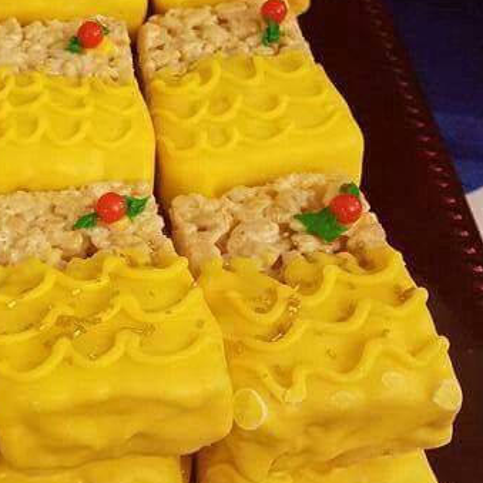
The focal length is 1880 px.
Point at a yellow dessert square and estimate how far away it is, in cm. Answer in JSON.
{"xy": [315, 332], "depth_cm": 39.4}
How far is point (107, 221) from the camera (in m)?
0.417
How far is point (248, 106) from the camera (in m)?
0.446
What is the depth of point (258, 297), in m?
0.404
